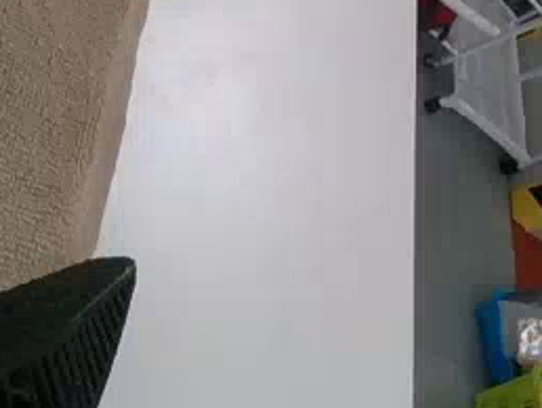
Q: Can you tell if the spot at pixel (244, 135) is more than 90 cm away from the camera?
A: no
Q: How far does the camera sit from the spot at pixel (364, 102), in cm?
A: 43.5
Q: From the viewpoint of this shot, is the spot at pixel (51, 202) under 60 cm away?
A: yes
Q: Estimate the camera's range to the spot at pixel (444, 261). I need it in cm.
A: 199.4
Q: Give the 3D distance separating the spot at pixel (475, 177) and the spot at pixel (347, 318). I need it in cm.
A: 191.9
